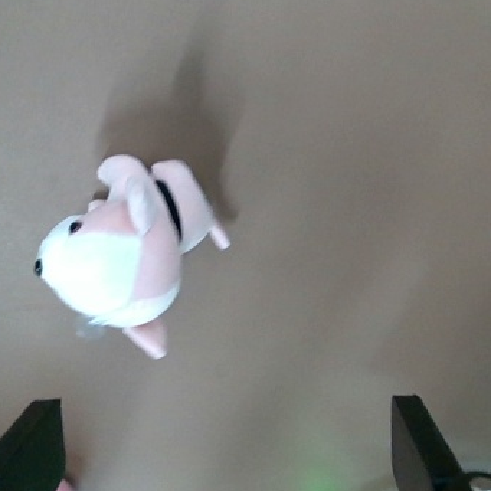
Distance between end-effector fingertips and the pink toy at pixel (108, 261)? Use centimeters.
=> 28.5
